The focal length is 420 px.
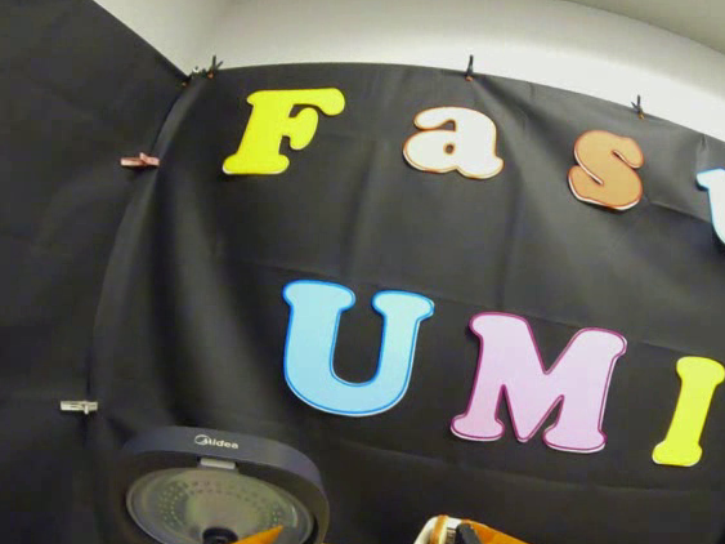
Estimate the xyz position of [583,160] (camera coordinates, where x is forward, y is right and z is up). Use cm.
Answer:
(86.5, 51.9, 33.0)

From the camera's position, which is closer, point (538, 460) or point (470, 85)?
point (538, 460)

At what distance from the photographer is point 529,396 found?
768mm

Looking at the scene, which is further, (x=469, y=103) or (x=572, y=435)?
(x=469, y=103)

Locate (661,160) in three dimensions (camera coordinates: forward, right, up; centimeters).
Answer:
(83.2, 74.9, 37.4)

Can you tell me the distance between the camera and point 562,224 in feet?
2.757

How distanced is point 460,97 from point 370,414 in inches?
36.15

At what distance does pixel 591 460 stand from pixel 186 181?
1.300 metres

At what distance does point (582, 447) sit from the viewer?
0.714m

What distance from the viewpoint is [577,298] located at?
0.798 m

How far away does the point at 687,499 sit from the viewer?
610mm

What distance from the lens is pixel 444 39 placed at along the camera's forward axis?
3.500 ft

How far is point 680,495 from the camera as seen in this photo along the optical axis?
61.8cm

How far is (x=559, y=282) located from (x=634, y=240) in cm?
23.1

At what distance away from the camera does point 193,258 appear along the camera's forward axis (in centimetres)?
100.4

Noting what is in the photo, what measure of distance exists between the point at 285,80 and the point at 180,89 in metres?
0.434

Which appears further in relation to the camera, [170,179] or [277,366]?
[170,179]

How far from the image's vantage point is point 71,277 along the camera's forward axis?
0.883 metres

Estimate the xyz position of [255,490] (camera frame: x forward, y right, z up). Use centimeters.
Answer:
(34.8, -11.2, -24.2)

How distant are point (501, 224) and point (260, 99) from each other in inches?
31.75

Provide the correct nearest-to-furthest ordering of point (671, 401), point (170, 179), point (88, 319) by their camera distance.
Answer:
point (671, 401) < point (88, 319) < point (170, 179)

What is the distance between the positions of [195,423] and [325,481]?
0.364 metres

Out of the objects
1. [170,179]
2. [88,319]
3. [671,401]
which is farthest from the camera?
[170,179]
